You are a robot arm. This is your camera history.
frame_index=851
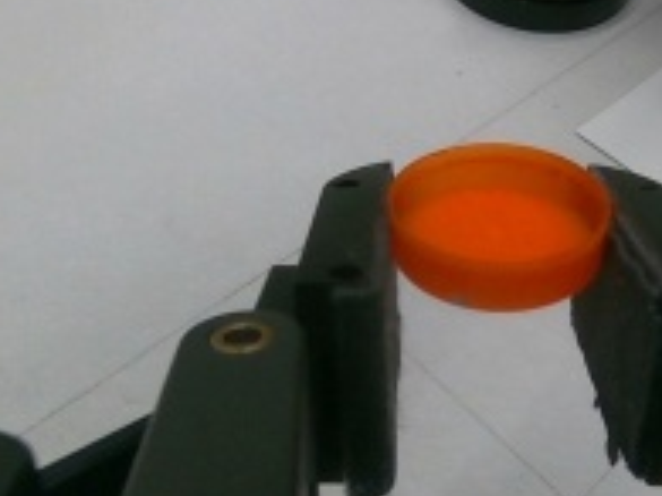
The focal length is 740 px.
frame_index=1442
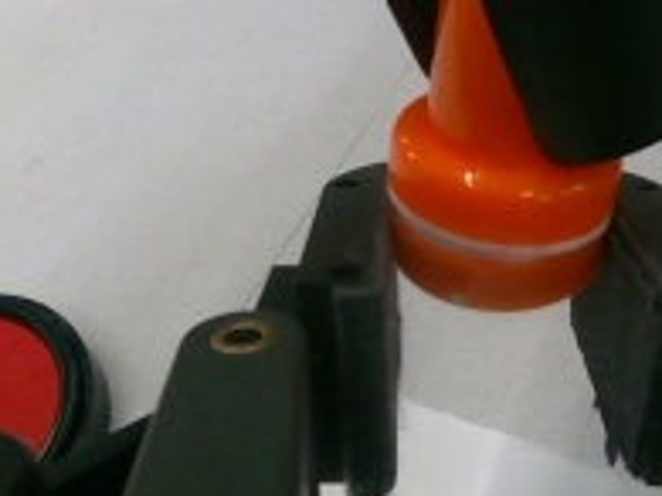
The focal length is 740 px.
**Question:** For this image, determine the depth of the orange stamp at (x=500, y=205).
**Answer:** 8 centimetres

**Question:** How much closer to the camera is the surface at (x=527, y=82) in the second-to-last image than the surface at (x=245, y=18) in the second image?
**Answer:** 4 centimetres

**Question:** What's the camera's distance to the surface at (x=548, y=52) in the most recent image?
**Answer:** 6 centimetres

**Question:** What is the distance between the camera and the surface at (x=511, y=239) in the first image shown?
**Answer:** 10 centimetres

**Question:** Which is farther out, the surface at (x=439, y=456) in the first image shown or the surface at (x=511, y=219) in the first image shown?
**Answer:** The surface at (x=439, y=456) in the first image shown

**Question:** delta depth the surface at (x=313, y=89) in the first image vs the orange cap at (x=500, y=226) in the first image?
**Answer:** 13 centimetres

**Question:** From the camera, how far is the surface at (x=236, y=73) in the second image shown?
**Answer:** 26 centimetres

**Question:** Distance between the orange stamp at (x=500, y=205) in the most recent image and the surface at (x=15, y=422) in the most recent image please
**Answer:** 13 centimetres

